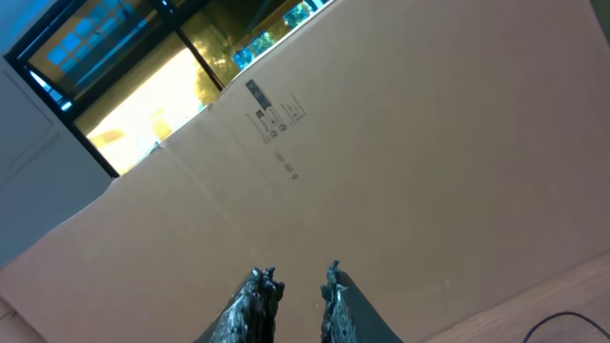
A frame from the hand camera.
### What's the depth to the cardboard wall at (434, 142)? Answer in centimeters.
Somewhere near 64.3cm.

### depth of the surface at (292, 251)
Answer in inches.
Looks like 29.5in.

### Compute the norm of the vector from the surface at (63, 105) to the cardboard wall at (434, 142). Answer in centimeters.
Roughly 320.6cm in a straight line.

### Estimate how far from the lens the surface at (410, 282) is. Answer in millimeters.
740mm.

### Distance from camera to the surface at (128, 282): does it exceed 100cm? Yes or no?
No.

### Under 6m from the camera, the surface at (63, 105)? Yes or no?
Yes.

